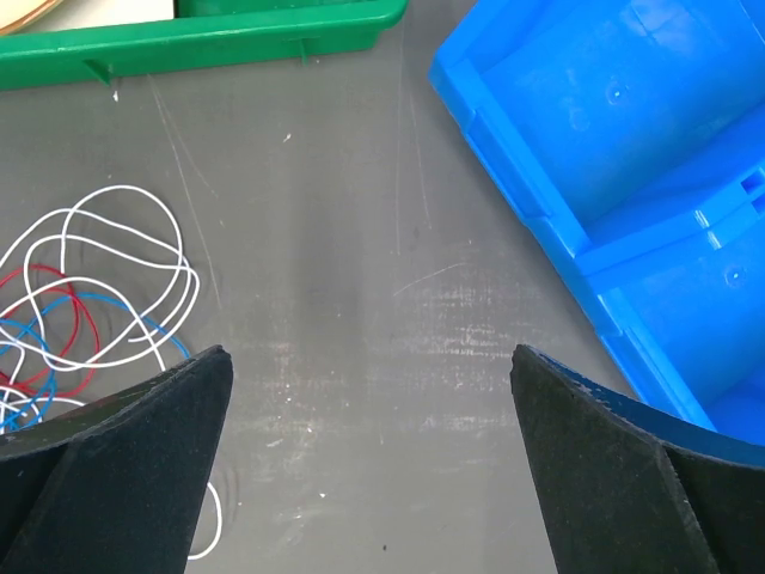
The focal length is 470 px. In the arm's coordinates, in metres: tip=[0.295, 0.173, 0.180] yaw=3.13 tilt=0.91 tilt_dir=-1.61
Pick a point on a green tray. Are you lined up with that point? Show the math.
Green tray: pixel (213, 32)
Spot straight below the gripper: (364, 331)
Gap right in the image ≈ -0.082 m
Gap up in the image ≈ 0.159 m
Image right, in the arm's axes = (cos(yaw), sin(yaw)) = (cos(3.13), sin(3.13)) = (-1.000, 0.012)
Image up, in the arm's axes = (-sin(yaw), cos(yaw)) = (-0.012, -1.000)
Move = gap right × image right + gap up × image up = -0.082 × (-1.000, 0.012) + 0.159 × (-0.012, -1.000) = (0.080, -0.160) m
Goal = tip + move = (0.295, 0.173) + (0.080, -0.160) = (0.375, 0.013) m
Length of the move = √(0.080² + (-0.160)²) = 0.179 m
Lined up (within 0.02 m)? 0.179 ≥ 0.02, so no
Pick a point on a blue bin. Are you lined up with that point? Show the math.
Blue bin: pixel (612, 114)
Spot straight below the gripper: (364, 331)
Gap right in the image ≈ 0.170 m
Gap up in the image ≈ 0.151 m
Image right, in the arm's axes = (cos(yaw), sin(yaw)) = (cos(3.13), sin(3.13)) = (-1.000, 0.012)
Image up, in the arm's axes = (-sin(yaw), cos(yaw)) = (-0.012, -1.000)
Move = gap right × image right + gap up × image up = 0.170 × (-1.000, 0.012) + 0.151 × (-0.012, -1.000) = (-0.172, -0.149) m
Goal = tip + move = (0.295, 0.173) + (-0.172, -0.149) = (0.123, 0.024) m
Length of the move = √((-0.172)² + (-0.149)²) = 0.228 m
Lined up (within 0.02 m)? 0.228 ≥ 0.02, so no
